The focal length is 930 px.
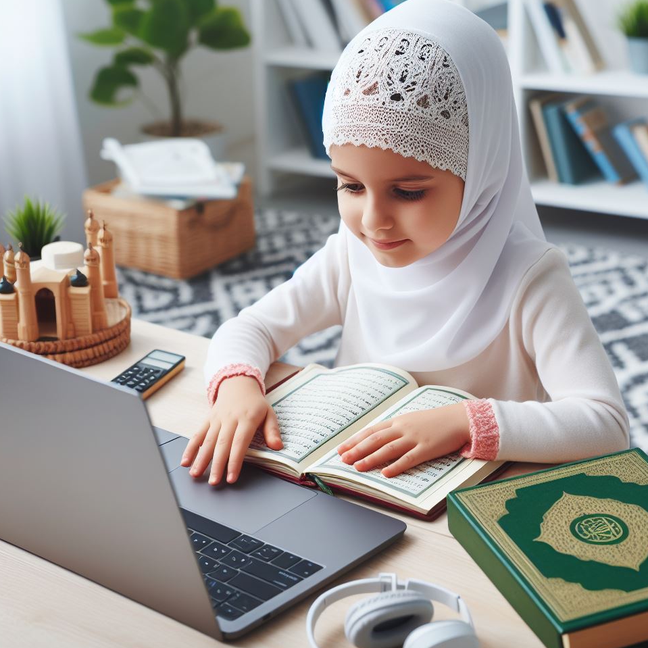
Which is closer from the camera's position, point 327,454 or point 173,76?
point 327,454

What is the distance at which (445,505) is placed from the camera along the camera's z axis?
2.99ft

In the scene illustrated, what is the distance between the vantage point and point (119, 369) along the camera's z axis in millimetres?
1229

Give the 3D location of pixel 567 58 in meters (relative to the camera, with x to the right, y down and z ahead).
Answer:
(0.84, -0.92, 3.21)

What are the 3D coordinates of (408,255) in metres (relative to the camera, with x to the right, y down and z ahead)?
(0.10, -0.08, 1.08)

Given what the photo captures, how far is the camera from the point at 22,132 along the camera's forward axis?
3.07 m

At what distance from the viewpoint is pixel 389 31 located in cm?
103

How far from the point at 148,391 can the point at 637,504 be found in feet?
1.98

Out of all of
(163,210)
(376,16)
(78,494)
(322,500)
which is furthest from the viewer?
(376,16)

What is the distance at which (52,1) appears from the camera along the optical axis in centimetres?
307

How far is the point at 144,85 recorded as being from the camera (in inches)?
148

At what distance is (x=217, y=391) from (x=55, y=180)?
7.48 feet

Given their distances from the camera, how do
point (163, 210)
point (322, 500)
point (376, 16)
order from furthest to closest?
point (376, 16) > point (163, 210) > point (322, 500)

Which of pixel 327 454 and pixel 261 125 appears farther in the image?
pixel 261 125

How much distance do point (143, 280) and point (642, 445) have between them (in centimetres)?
166

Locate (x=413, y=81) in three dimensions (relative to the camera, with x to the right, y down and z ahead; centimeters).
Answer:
(10, -26, 100)

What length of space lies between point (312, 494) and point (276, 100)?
3002 millimetres

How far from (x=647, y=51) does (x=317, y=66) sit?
1188mm

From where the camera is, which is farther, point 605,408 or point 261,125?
point 261,125

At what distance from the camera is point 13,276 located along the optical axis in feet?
4.03

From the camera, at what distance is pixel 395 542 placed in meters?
0.87

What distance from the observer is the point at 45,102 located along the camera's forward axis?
3098 millimetres

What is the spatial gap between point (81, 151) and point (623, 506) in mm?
2793
